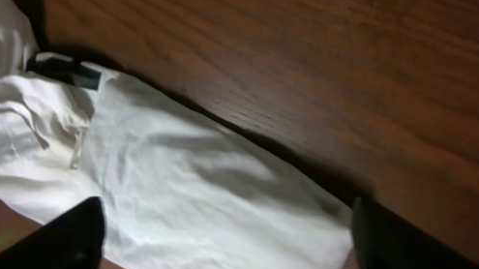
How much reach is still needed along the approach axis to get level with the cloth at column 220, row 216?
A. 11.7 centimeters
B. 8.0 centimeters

A

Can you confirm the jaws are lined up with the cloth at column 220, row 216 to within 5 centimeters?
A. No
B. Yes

A

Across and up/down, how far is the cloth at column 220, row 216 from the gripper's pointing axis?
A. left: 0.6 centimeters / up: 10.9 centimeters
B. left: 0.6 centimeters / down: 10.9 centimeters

B

